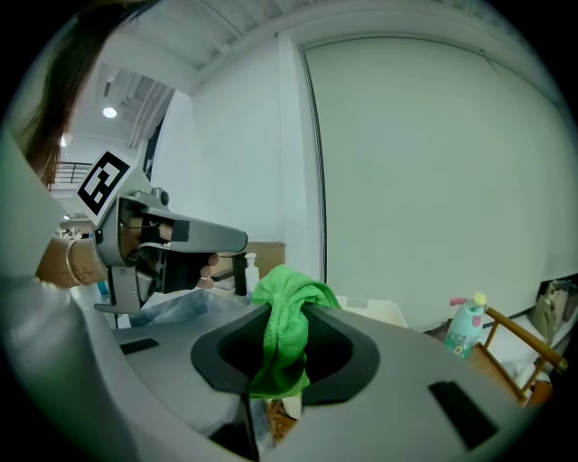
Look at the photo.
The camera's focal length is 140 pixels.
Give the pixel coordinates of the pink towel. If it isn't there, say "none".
none
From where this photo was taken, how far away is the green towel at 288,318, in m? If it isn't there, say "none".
0.090 meters
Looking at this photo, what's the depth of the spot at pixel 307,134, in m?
0.520 meters
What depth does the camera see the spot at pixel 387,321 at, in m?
0.345 meters
